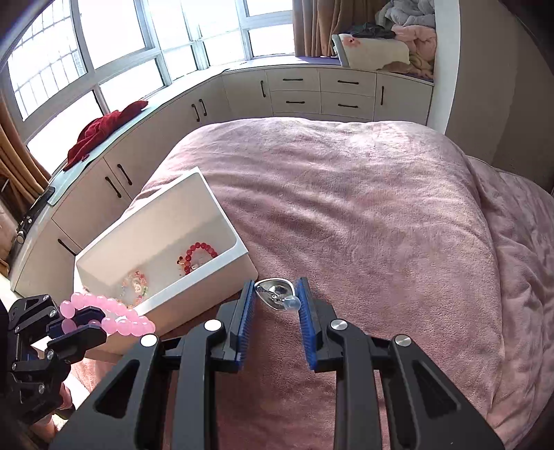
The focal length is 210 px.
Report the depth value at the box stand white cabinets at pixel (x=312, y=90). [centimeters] 116.6cm.
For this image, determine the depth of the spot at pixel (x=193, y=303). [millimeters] 240mm.
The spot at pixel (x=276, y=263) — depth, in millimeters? 306mm.
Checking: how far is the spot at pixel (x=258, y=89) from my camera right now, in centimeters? 126.1cm.
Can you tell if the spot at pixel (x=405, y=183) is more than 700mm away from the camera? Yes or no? No.
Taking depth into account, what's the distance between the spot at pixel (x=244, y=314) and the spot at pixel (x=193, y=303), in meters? 0.183m.
